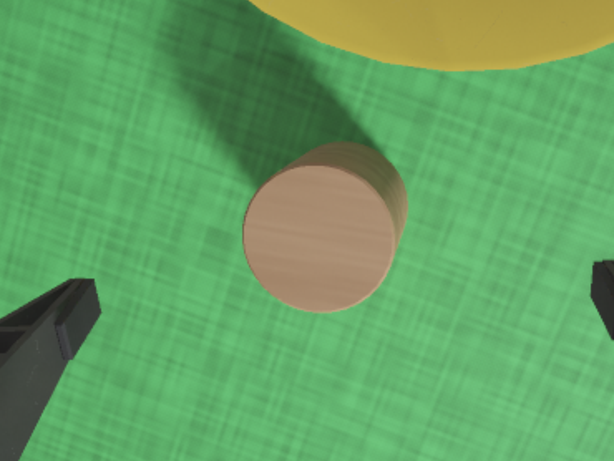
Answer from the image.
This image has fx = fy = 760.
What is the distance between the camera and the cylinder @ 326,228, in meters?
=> It's about 0.213 meters away.
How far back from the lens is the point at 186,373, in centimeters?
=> Its depth is about 28.8 centimeters.
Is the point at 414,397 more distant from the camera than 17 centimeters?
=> yes
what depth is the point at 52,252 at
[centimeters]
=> Looks like 28.8 centimeters.
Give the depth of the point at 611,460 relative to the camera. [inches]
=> Around 10.3 inches.
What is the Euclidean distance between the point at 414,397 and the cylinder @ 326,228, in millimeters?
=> Around 91 millimeters.
